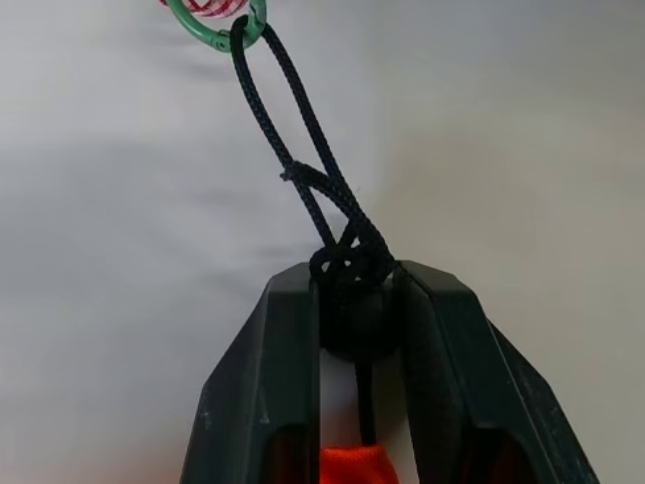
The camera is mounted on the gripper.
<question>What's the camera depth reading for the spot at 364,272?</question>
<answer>around 3.8 inches</answer>
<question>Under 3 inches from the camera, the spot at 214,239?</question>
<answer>no</answer>
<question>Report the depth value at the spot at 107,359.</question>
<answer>around 3.9 inches</answer>
